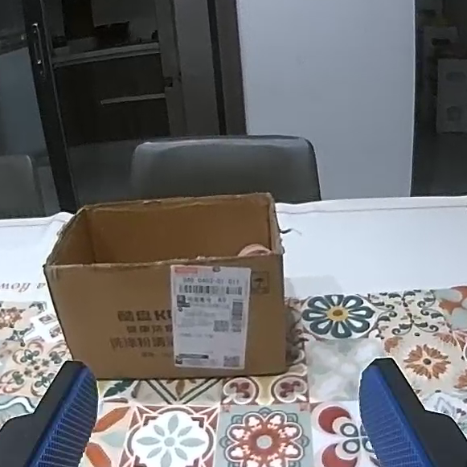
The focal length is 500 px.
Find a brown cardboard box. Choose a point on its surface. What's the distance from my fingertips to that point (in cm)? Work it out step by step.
Where the fingertips would meet: pixel (230, 372), depth: about 12.9 cm
Brown cardboard box: pixel (123, 315), depth: about 47.7 cm
Forward = object depth - fingertip depth = 47.7 - 12.9 = 34.8 cm
Right of the fingertips: about -10.3 cm
Down from the fingertips: about 4.2 cm
Total distance = sqrt(forward^2 + right^2 + down^2) = sqrt(34.8^2 + (-10.3)^2 + 4.2^2) = 36.5 cm
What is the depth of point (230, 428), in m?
0.452
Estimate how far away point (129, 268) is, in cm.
45.1
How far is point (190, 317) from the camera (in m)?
0.476
